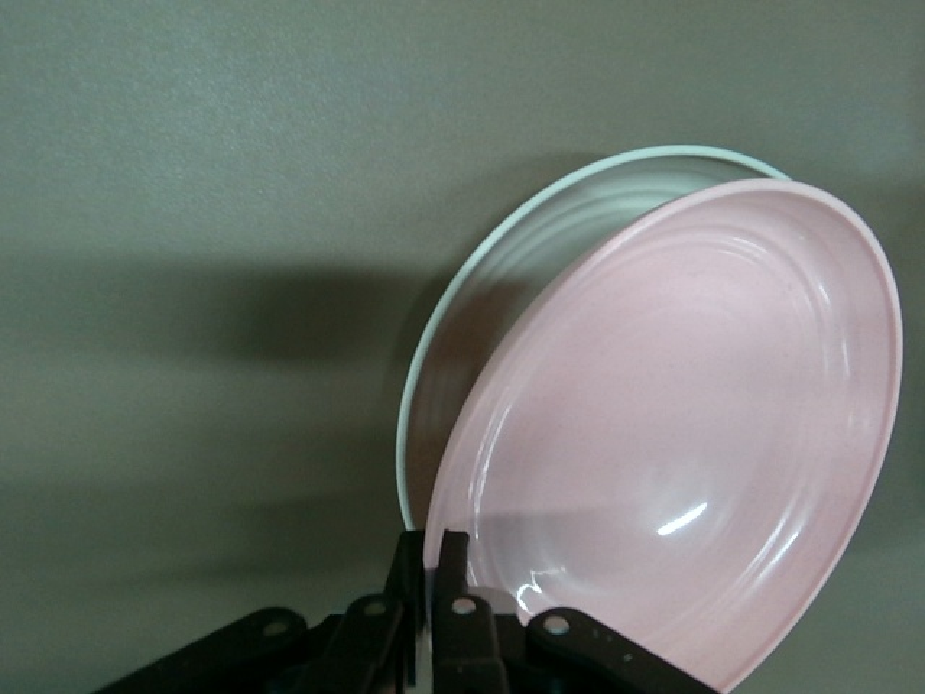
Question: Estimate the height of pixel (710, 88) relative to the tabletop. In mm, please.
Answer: 0

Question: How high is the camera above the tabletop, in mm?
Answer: 183

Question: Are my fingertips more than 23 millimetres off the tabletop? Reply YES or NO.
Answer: YES.

